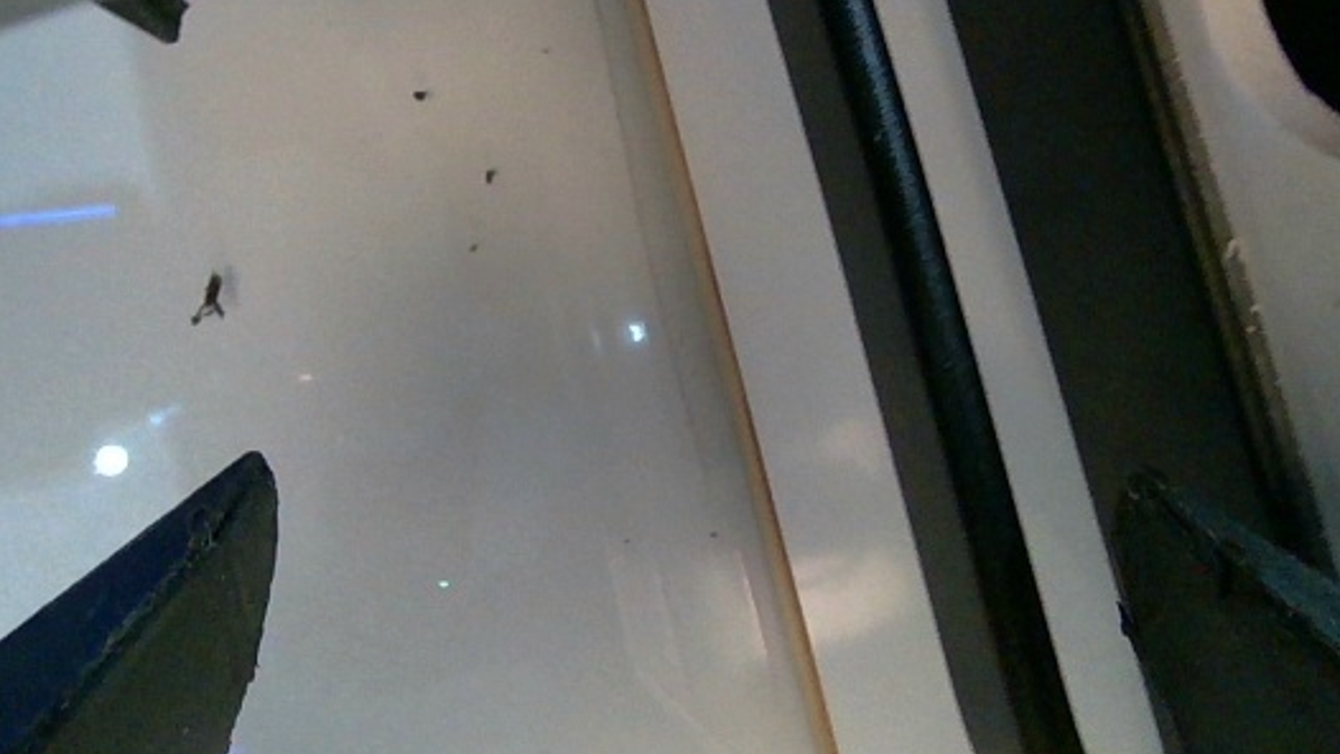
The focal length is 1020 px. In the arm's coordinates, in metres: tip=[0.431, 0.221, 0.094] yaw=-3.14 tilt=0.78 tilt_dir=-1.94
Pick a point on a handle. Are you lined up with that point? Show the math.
Handle: pixel (887, 205)
Where the gripper would land if lowered vertically: (405, 470)
Offset right in the image: about 0.018 m
Offset up in the image: about 0.029 m
Image right, in the arm's axes = (cos(yaw), sin(yaw)) = (cos(-3.14), sin(-3.14)) = (-1.000, -0.002)
Image up, in the arm's axes = (-sin(yaw), cos(yaw)) = (0.002, -1.000)
Move = offset right * image right + offset up * image up = 0.018 * (-1.000, -0.002) + 0.029 * (0.002, -1.000) = (-0.018, -0.029) m
New position = tip + move = (0.431, 0.221) + (-0.018, -0.029) = (0.413, 0.192) m
Distance to move = sqrt((-0.018)^2 + (-0.029)^2) = 0.034 m
Lined up (within 0.02 m)? 0.034 >= 0.02, so no
